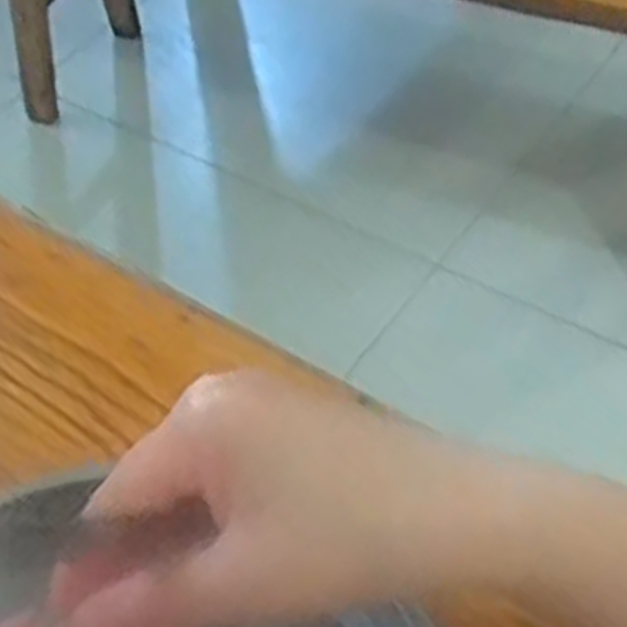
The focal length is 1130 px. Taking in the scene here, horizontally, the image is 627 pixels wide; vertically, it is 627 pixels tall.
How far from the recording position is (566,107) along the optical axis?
5.654ft

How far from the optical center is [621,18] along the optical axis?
1.211 meters

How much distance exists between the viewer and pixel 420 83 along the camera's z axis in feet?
5.928

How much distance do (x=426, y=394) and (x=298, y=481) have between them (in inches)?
46.07

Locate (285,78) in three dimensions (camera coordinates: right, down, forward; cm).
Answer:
(-4.4, -37.9, 181.1)

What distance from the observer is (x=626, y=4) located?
47.44 inches

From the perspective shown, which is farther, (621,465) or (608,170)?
(608,170)

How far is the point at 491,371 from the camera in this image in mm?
1467

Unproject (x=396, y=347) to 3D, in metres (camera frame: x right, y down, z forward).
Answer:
(0.110, 0.045, 1.501)

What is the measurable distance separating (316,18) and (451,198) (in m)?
0.414

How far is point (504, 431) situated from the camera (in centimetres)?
145.7

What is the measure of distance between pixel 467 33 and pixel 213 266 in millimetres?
606

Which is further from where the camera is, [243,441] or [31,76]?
[31,76]

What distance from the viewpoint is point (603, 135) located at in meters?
1.683

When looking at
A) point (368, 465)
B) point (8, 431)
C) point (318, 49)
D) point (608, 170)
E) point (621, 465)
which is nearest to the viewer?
point (368, 465)

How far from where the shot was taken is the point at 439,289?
4.950ft

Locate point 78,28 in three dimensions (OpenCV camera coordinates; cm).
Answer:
(-38.8, -47.2, 187.6)

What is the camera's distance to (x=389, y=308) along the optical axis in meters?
1.514

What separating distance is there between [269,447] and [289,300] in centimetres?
122.1

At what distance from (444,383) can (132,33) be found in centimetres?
85.2

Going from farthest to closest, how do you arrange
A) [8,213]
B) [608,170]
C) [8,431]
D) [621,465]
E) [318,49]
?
[318,49]
[608,170]
[621,465]
[8,213]
[8,431]

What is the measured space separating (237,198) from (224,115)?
17.3 centimetres

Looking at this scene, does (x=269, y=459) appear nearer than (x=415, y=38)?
Yes
